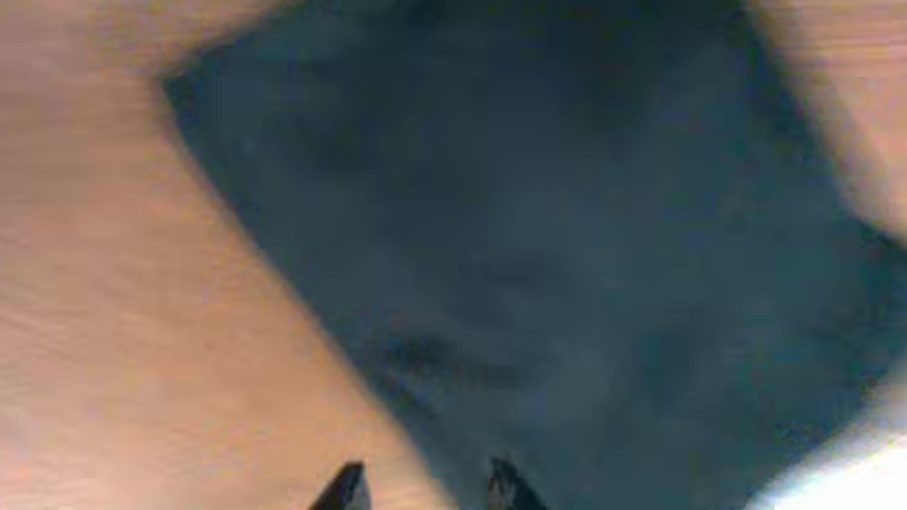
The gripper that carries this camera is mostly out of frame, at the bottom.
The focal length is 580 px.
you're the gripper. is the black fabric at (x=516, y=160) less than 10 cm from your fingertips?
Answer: No.
